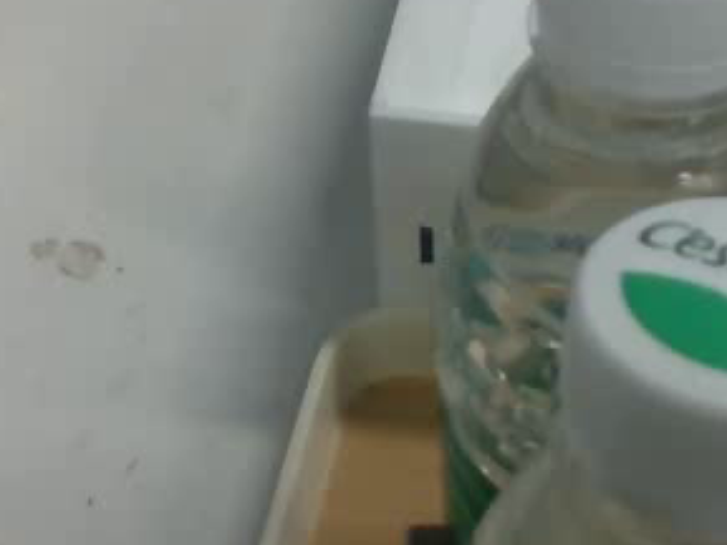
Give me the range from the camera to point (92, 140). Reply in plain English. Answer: Maybe 421 mm.
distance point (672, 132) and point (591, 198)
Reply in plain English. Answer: Looks like 13 mm.
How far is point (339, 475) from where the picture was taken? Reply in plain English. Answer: It's 343 mm away.
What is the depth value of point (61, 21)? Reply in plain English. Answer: It's about 452 mm away.
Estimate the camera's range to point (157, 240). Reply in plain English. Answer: Roughly 396 mm from the viewpoint.
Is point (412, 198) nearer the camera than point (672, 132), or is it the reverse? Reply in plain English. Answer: Point (672, 132), it seems.
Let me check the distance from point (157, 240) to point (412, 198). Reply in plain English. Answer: About 91 mm, straight-line.
